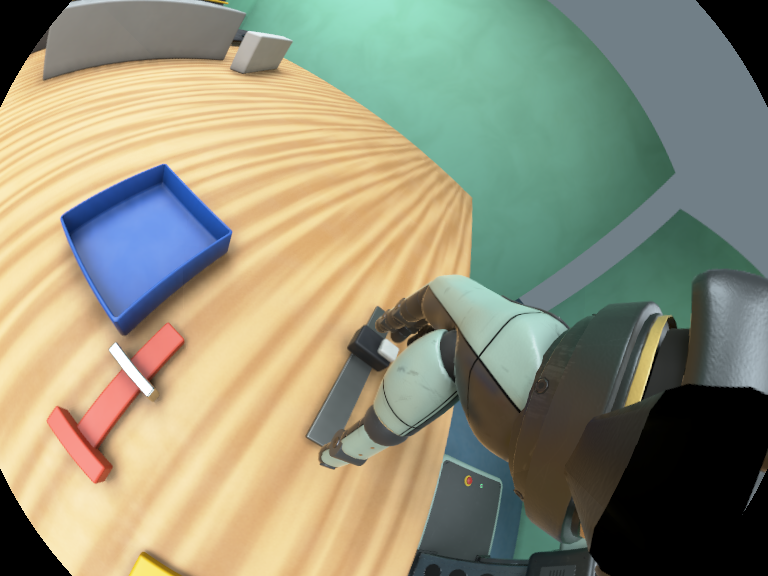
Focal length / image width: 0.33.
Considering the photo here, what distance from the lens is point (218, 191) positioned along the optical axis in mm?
258

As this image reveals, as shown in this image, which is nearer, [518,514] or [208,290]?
[208,290]

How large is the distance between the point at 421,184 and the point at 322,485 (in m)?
0.750

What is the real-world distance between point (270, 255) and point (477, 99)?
1971mm

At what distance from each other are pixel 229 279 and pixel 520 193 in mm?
2101

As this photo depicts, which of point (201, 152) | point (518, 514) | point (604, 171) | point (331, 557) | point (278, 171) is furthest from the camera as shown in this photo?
point (604, 171)

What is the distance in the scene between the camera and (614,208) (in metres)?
1.458

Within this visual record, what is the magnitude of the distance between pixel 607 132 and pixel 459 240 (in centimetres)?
193.6

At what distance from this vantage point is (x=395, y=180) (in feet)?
1.999

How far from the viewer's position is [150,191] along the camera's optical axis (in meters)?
0.189

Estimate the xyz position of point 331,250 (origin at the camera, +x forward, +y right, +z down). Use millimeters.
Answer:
(327, -69, -49)

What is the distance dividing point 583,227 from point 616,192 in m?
0.455

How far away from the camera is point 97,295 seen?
0.101 meters

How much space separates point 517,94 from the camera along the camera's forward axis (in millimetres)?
1309

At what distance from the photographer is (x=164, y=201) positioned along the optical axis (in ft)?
0.650

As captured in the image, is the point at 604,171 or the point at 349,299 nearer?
the point at 349,299

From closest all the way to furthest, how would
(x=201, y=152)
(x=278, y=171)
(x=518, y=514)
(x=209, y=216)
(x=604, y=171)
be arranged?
(x=209, y=216)
(x=201, y=152)
(x=278, y=171)
(x=518, y=514)
(x=604, y=171)

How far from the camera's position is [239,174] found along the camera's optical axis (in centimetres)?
29.5

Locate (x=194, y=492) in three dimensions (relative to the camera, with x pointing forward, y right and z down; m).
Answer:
(0.102, -0.133, 0.144)

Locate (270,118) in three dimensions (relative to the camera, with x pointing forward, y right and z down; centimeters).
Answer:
(43.2, -24.6, -36.8)

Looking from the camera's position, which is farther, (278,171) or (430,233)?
(430,233)

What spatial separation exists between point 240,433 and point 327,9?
2.721 m

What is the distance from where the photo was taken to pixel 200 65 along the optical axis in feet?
1.314
